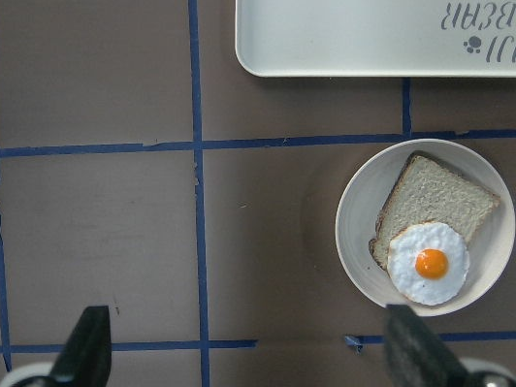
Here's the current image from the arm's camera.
Input: How far left/right must the TCP travel to sit in line with the fried egg, in inches? Roughly is fine. Number only. Positive means right.
Output: +9
Input: what sideways move puts the gripper in line with the plate at pixel (364, 197), in inches? Roughly is fine. Number only. Count right as positive.
Output: +6
Input: Moving forward 10 in along where it's aimed, does the hand stay short of the fried egg?
Output: yes
Input: How far ahead of your fingertips is the plate at pixel (364, 197), counting only the way the gripper faces, in inches? Roughly is fine. Number only.
Output: 14
